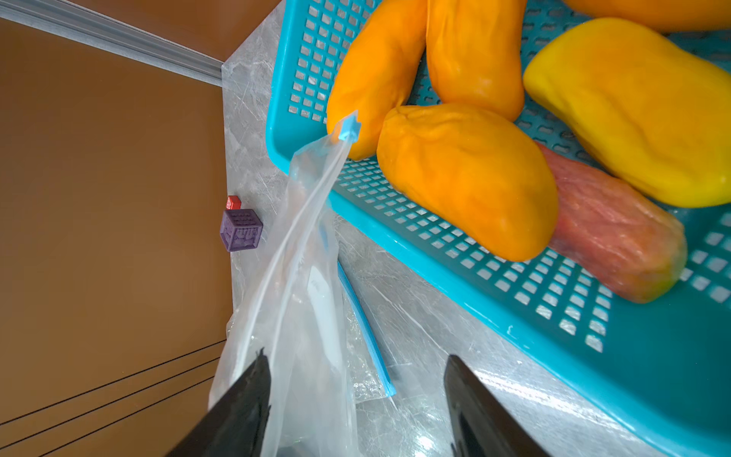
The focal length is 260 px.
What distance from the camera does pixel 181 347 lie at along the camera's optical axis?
1.874 ft

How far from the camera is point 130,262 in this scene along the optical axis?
51.4 cm

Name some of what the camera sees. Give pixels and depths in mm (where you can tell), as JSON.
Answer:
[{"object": "reddish mango", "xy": [613, 229], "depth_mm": 137}, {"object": "small blue zipper slider", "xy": [350, 126]}, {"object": "blue strip", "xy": [361, 316], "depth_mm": 325}]

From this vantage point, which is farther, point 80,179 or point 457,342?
point 80,179

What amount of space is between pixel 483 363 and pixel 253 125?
51.8 cm

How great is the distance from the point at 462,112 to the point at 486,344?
192 millimetres

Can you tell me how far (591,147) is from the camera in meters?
0.150

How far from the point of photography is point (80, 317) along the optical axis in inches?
18.21

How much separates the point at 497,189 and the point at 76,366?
705mm

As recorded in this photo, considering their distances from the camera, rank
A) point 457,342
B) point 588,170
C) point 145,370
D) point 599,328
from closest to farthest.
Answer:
1. point 599,328
2. point 588,170
3. point 457,342
4. point 145,370

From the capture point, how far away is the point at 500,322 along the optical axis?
0.127 m

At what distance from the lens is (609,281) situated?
0.145 m

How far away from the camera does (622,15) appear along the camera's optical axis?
139mm

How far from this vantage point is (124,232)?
0.508 meters

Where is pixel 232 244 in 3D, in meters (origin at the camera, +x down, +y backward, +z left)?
(0.037, -0.478, 0.234)

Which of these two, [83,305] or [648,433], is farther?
[83,305]

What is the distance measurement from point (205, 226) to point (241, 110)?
0.267 m

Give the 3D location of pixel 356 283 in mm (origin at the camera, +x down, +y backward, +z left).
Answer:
(74, -339, 2)
